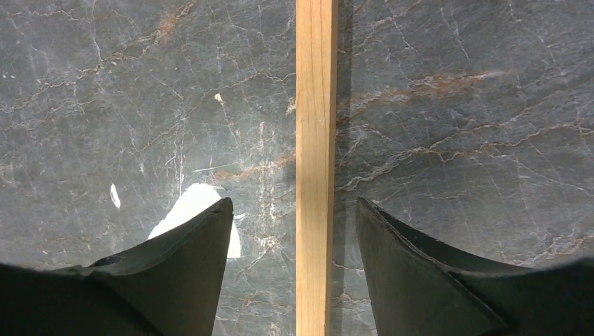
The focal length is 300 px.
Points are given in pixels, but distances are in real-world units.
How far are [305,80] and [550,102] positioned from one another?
0.362ft

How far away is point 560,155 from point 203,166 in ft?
0.62

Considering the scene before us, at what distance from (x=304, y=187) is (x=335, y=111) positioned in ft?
0.14

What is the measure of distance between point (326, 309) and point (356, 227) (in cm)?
5.9

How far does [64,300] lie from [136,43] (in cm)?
19.4

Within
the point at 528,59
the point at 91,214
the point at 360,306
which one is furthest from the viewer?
the point at 91,214

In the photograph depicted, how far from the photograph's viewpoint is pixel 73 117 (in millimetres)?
228

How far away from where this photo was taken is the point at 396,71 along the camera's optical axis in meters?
0.15

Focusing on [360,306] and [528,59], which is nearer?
[528,59]

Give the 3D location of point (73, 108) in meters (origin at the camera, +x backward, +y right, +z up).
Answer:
(-0.227, -0.168, 0.046)

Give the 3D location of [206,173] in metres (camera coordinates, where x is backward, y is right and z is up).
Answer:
(-0.197, -0.058, -0.003)

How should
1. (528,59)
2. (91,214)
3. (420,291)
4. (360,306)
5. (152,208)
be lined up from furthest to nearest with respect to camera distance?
(91,214) → (152,208) → (360,306) → (528,59) → (420,291)

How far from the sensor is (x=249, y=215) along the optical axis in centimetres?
19.2

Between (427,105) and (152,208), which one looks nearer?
(427,105)

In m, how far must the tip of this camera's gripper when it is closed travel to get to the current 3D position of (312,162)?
0.02

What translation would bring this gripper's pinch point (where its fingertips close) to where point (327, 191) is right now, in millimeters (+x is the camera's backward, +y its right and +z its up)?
(-3, 17, 6)

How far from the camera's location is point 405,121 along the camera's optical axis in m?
0.15

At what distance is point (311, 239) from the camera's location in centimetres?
16.1

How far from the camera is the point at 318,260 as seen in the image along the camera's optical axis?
163mm

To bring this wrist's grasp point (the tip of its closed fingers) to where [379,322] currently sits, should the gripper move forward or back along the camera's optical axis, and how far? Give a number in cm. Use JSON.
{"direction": "back", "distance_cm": 4.1}

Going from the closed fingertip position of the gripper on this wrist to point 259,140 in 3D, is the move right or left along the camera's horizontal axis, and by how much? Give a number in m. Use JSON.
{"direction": "left", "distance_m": 0.020}

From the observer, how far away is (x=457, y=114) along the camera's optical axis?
144 mm

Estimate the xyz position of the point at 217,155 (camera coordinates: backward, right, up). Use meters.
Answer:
(-0.192, -0.049, 0.009)

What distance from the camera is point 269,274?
196 millimetres

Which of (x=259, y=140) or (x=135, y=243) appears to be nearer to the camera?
(x=259, y=140)

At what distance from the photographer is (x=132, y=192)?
0.22 meters

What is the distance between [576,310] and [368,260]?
9.1 cm
